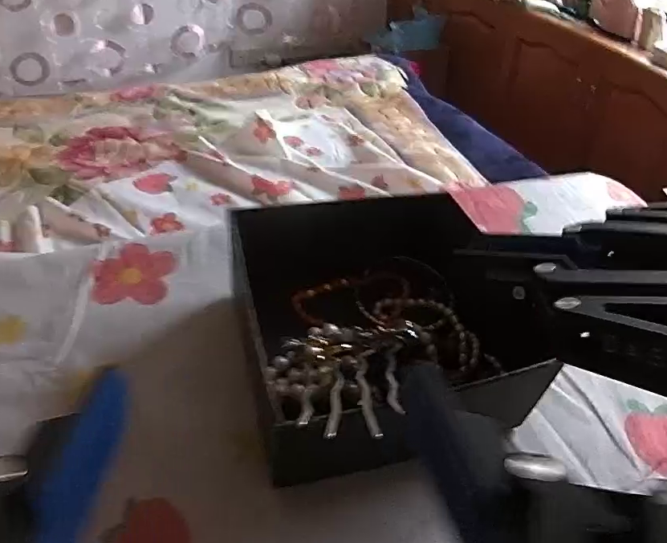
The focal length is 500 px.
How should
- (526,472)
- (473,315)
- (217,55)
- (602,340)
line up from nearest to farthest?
1. (526,472)
2. (602,340)
3. (473,315)
4. (217,55)

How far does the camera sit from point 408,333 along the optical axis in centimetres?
22.9

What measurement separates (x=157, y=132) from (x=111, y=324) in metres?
0.853

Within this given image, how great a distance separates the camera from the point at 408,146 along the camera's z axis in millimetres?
1018

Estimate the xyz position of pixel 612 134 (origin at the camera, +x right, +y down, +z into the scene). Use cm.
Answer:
(85.4, -39.1, 128.0)

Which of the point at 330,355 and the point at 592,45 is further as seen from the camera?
the point at 592,45

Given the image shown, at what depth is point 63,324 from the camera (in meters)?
0.248

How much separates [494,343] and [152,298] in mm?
191

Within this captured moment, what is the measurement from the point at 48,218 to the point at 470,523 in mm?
819

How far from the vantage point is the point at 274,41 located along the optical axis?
75.65 inches

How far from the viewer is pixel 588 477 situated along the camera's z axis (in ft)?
0.686

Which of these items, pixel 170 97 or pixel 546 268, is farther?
pixel 170 97

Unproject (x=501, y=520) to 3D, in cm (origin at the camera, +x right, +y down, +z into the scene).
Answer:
(2.9, 4.1, 7.1)

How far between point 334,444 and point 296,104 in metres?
1.095

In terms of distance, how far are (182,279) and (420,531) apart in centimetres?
19.5

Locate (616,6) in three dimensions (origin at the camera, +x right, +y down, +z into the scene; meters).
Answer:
(0.988, -0.853, 1.288)

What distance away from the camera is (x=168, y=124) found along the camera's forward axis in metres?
1.035

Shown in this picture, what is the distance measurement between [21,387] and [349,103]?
3.554 feet

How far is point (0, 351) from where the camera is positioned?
8.90 inches

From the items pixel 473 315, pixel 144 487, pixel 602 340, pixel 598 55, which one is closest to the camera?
pixel 602 340

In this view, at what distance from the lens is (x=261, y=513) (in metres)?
0.188

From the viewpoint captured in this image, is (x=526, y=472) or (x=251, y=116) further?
(x=251, y=116)

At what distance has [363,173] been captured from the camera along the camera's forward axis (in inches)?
35.36
